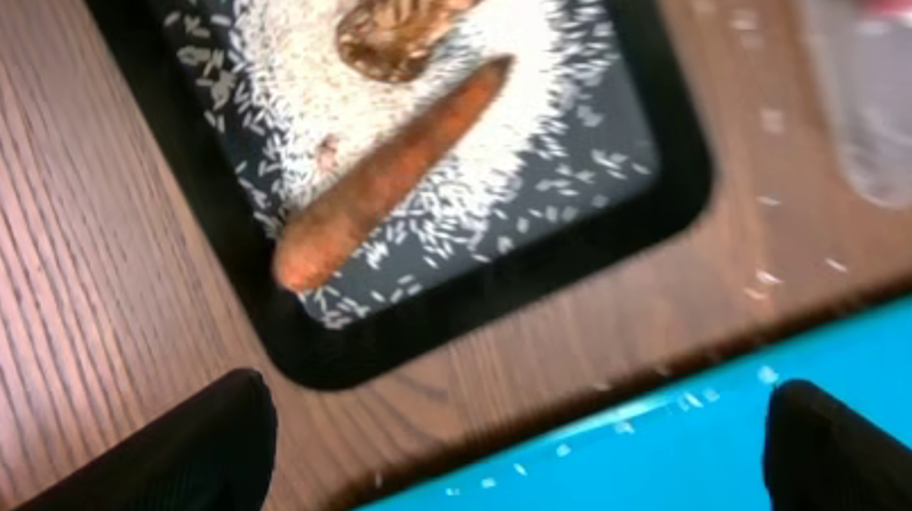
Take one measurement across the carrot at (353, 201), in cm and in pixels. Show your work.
Real span ≈ 11.6 cm
Opposite edges: (278, 282), (484, 63)
Span in pixels = √((484 - 278)² + (282 - 63)²) = 301 px
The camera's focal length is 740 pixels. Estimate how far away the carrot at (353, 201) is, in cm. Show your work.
Distance from the camera = focal length × real span / span in pixels = 740 × 11.6 / 301 = 28.5 cm
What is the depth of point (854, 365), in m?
0.364
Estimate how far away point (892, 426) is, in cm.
37.5
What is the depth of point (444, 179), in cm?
31.0
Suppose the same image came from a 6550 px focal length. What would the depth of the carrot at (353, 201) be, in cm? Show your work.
Distance from the camera = focal length × real span / span in pixels = 6550 × 11.6 / 301 = 252.4 cm
